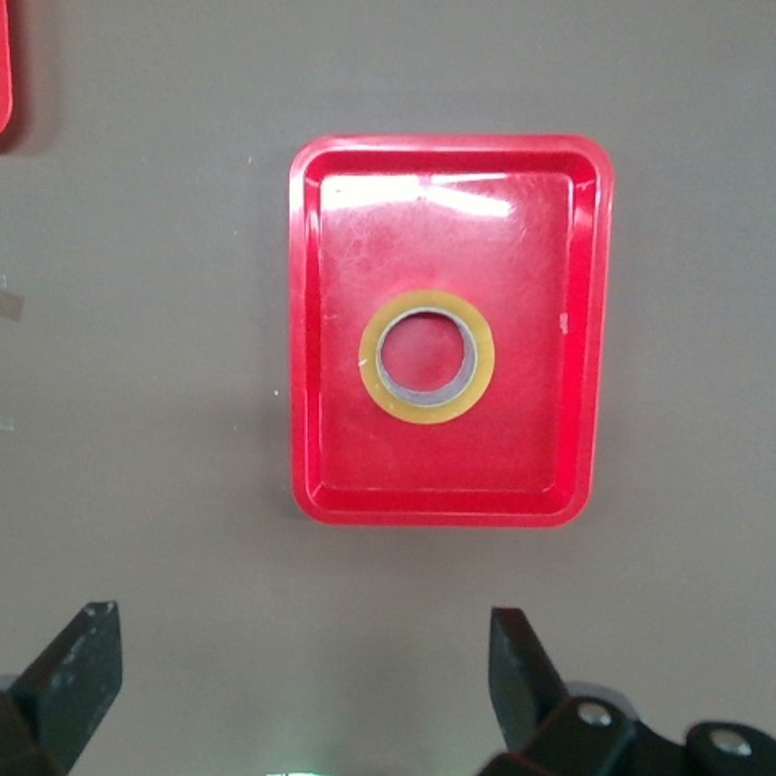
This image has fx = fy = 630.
[INFO] point-to-point distance the tray at (490, 223)–the tape at (425, 407): 17 centimeters.
[INFO] width of the tray at (490, 223) in scene: 26 centimeters.
[INFO] grip width for the tape at (425, 407): 11 centimeters.
